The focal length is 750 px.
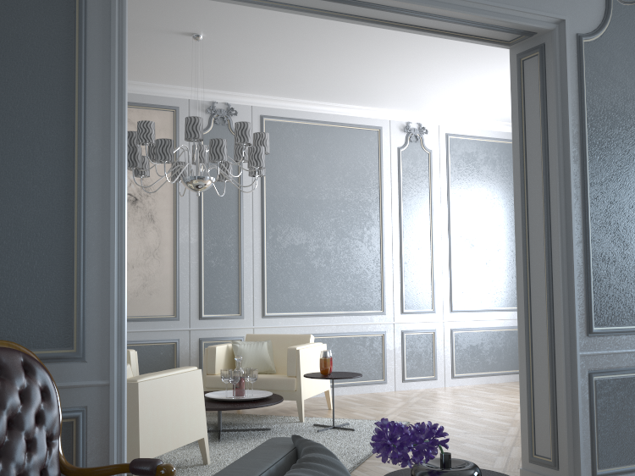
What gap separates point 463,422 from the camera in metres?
5.51

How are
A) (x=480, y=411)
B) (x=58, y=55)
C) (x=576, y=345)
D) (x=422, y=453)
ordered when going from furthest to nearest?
(x=480, y=411), (x=576, y=345), (x=58, y=55), (x=422, y=453)

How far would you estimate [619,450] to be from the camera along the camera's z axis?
3.57 meters

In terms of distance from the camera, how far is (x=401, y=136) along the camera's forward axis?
752 cm

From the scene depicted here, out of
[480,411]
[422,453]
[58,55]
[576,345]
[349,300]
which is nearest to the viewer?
[422,453]

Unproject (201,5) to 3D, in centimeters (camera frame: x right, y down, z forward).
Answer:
(-72, -144, 466)

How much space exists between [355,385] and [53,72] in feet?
16.8

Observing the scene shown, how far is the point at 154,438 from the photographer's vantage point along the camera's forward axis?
366 centimetres

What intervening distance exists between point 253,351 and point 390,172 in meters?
2.44

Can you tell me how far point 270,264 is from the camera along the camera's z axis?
6.78 meters

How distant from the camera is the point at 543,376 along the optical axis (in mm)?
3593

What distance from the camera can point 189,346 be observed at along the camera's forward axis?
640 cm

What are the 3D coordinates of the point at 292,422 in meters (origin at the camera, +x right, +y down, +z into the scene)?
(-0.18, 1.36, 5.51)

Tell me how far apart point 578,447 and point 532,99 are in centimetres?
167

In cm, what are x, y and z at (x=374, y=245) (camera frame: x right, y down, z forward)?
(55, 7, 729)

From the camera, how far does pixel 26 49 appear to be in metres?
2.49

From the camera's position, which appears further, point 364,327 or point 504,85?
point 364,327

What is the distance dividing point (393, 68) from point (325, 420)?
2.81 meters

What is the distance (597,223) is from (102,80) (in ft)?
7.74

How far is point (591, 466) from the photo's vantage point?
3.49 meters

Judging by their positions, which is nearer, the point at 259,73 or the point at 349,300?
the point at 259,73

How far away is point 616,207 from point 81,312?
8.40 ft

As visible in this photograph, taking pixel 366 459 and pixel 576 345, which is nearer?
pixel 576 345
